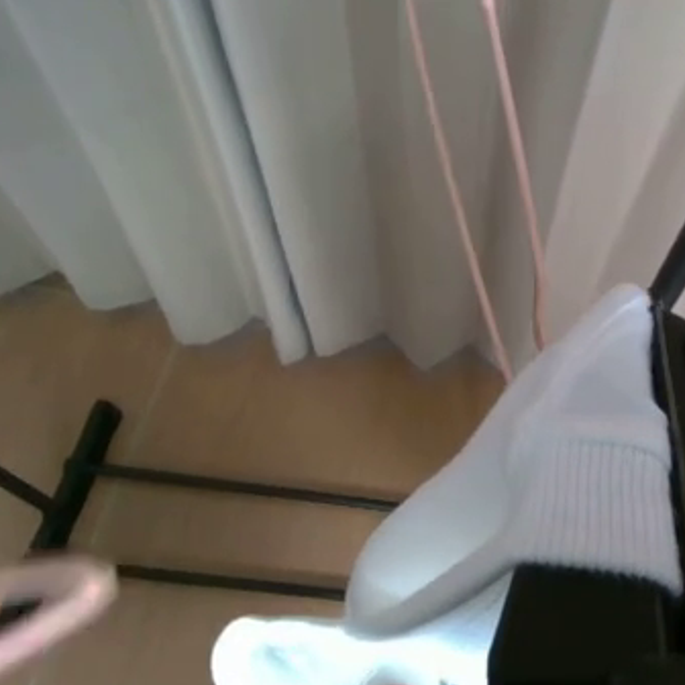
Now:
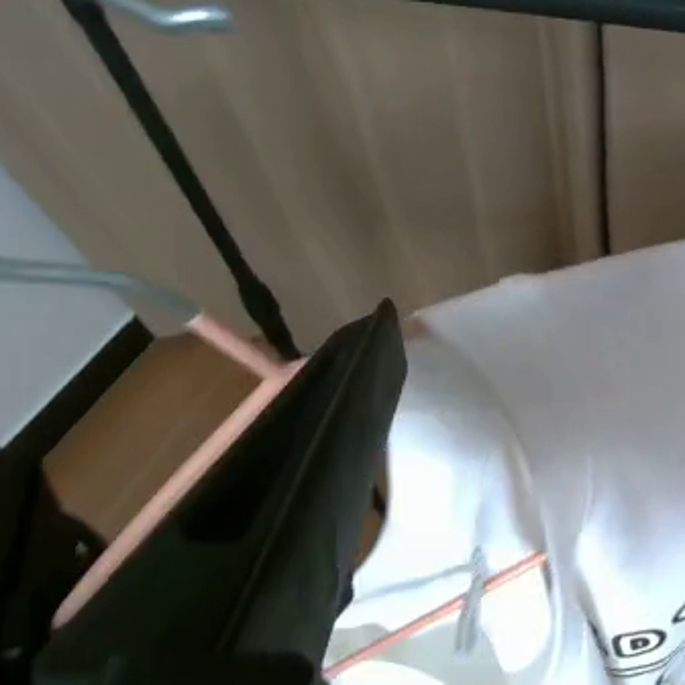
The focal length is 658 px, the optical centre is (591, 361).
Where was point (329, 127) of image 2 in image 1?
out of view
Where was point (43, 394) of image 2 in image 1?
out of view
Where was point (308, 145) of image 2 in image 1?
out of view
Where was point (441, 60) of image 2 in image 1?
out of view
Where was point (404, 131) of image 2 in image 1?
out of view
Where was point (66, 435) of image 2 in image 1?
out of view
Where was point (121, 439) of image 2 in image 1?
out of view
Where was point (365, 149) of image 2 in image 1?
out of view
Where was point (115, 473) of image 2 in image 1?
out of view
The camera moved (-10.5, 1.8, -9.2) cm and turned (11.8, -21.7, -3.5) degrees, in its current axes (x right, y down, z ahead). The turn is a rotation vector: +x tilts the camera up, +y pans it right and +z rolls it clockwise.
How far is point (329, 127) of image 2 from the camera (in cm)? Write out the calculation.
In image 1: out of view, so can't triangulate
Depth by eye ≈ 85.7 cm
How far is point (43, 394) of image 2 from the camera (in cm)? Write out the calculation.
In image 1: out of view, so can't triangulate
Depth by eye ≈ 164.8 cm
